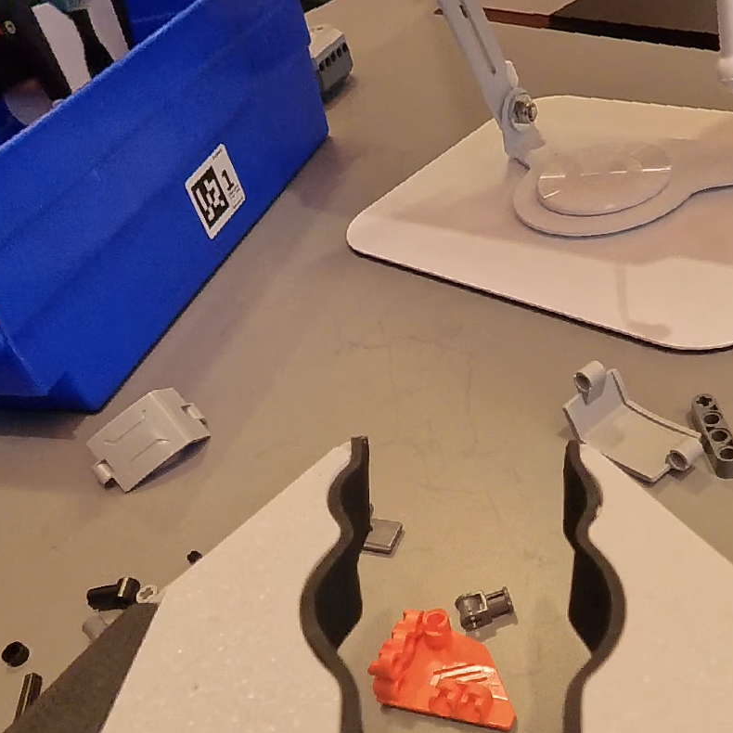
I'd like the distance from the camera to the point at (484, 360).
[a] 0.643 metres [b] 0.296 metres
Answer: b
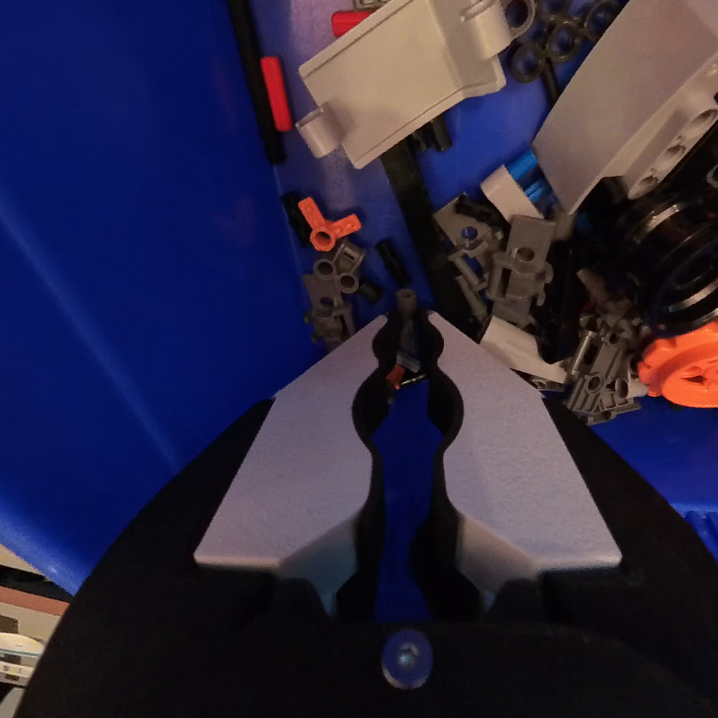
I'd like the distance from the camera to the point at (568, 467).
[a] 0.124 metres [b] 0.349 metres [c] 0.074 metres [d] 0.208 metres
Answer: c
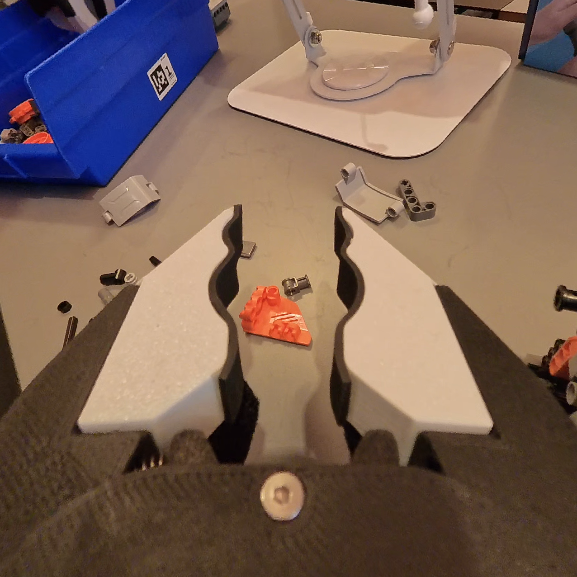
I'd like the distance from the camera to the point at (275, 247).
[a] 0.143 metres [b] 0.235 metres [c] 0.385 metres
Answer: b
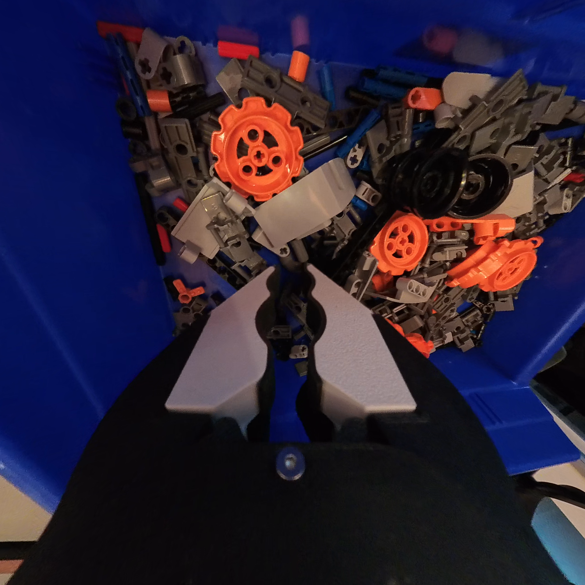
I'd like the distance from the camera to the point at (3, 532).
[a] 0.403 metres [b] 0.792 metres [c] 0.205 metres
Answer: b
